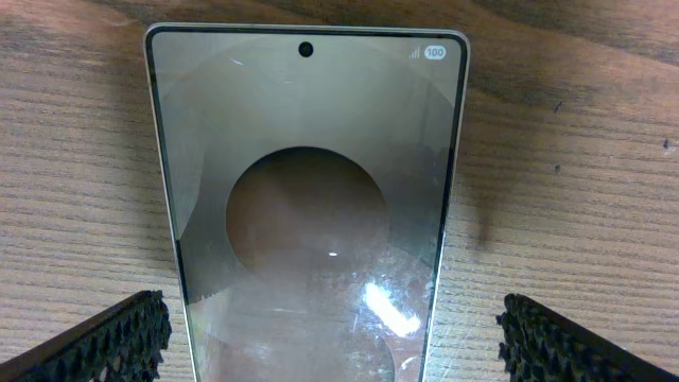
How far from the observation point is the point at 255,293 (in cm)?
10.5

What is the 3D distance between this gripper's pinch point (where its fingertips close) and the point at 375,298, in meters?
0.02

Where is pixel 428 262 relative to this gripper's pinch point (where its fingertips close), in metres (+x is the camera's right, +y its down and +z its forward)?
(0.027, -0.013, 0.007)

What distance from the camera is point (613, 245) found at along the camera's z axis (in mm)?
112

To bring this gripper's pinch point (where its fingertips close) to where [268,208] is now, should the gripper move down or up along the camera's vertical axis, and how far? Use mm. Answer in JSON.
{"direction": "up", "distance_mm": 29}

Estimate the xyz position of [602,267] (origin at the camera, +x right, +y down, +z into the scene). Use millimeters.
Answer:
(88, 26, 115)

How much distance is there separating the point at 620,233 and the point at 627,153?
0.03 meters

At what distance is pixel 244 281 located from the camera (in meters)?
0.10

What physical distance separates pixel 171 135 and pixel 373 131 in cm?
5.2

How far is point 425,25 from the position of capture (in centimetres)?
9.0

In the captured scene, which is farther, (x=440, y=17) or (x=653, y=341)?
(x=653, y=341)

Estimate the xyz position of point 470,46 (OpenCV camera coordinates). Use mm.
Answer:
(34, -39, 91)

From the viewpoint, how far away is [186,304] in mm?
105

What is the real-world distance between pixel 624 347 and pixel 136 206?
0.18 m

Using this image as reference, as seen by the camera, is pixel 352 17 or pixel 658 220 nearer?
pixel 352 17

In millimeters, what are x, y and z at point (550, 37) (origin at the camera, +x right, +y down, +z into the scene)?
(55, -41, 91)

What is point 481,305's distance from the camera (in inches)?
4.67

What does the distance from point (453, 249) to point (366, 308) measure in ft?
0.11

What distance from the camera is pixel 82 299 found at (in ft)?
0.37

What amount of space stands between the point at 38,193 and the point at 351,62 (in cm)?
9.9

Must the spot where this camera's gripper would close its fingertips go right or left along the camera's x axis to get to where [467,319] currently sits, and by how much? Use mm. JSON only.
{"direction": "right", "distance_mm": 45}

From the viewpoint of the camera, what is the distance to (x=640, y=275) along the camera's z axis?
116 millimetres

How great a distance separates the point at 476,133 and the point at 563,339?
0.06 m

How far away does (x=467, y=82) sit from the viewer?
0.09 metres
